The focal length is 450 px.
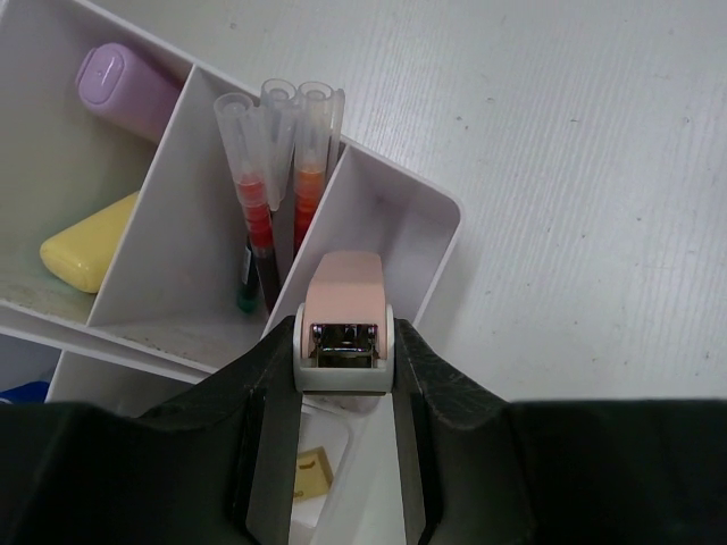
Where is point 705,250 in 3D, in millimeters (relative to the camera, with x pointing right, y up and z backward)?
(170, 14, -220)

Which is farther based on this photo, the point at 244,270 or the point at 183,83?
the point at 244,270

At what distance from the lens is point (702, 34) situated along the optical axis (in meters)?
0.221

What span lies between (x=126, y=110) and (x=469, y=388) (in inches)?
5.43

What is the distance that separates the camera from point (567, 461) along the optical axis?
0.103 feet

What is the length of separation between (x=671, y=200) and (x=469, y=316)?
11.7cm

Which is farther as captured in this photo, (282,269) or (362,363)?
(282,269)

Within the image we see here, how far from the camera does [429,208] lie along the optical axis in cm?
20.4

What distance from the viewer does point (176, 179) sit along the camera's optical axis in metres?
0.153

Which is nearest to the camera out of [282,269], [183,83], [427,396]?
[427,396]

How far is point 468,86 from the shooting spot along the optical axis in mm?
238

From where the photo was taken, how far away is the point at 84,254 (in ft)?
0.469

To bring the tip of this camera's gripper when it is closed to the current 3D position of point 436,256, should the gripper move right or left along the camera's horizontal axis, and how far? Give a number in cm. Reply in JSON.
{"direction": "right", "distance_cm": 4.3}

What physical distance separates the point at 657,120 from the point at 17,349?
0.987ft

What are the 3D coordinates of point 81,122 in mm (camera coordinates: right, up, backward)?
(-103, 56, -158)

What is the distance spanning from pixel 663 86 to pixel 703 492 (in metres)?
0.256

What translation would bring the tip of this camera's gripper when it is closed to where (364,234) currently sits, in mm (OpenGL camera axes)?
(4, 39, -84)

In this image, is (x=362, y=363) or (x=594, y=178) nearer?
(x=362, y=363)

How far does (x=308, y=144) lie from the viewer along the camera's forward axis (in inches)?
5.84

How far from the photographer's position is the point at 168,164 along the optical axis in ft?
0.480

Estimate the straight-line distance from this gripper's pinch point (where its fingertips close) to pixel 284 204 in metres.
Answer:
0.056

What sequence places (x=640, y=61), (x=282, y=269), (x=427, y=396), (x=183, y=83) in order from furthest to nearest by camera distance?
(x=640, y=61)
(x=282, y=269)
(x=183, y=83)
(x=427, y=396)

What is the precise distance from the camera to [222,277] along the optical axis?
206 millimetres

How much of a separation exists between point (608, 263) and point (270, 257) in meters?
0.169

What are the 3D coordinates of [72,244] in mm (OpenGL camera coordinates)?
(-96, 11, -143)

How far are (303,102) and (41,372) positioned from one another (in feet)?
0.457

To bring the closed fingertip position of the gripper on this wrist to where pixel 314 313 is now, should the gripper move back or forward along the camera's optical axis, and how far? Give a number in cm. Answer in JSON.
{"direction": "back", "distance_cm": 3.1}
